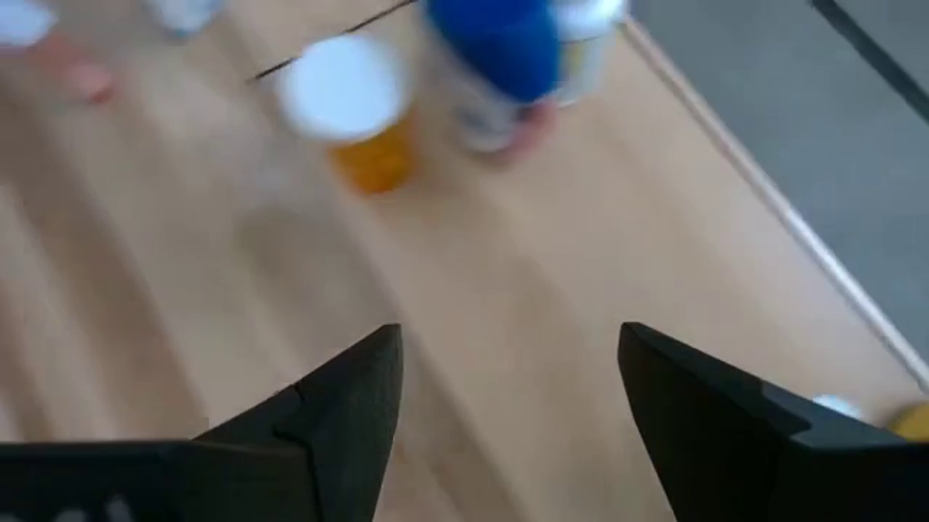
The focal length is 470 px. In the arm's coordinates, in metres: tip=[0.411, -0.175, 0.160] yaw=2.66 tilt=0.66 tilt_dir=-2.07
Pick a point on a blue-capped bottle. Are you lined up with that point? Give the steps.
Blue-capped bottle: at (495, 35)
Spot straight below the gripper: (491, 375)
Gap right in the image ≈ -0.003 m
Gap up in the image ≈ 0.111 m
Image right, in the arm's axes = (cos(yaw), sin(yaw)) = (cos(2.66), sin(2.66)) = (-0.886, 0.463)
Image up, in the arm's axes = (-sin(yaw), cos(yaw)) = (-0.463, -0.886)
Move = gap right · image right + gap up · image up = -0.003 · (-0.886, 0.463) + 0.111 · (-0.463, -0.886) = (-0.049, -0.100) m
Goal = tip + move = (0.411, -0.175) + (-0.049, -0.100) = (0.362, -0.275) m
Length of the move = √((-0.049)² + (-0.100)²) = 0.111 m
Lined up (within 0.02 m)? 0.111 ≥ 0.02, so no
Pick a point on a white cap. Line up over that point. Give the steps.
White cap: at (343, 81)
Spot straight below the gripper: (491, 375)
Gap right in the image ≈ -0.060 m
Gap up in the image ≈ 0.105 m
Image right, in the arm's axes = (cos(yaw), sin(yaw)) = (cos(2.66), sin(2.66)) = (-0.886, 0.463)
Image up, in the arm's axes = (-sin(yaw), cos(yaw)) = (-0.463, -0.886)
Move = gap right · image right + gap up · image up = -0.060 · (-0.886, 0.463) + 0.105 · (-0.463, -0.886) = (0.005, -0.121) m
Goal = tip + move = (0.411, -0.175) + (0.005, -0.121) = (0.416, -0.296) m
Length of the move = √(0.005² + (-0.121)²) = 0.121 m
Lined up to begin with (within 0.02 m)? 0.121 ≥ 0.02, so no
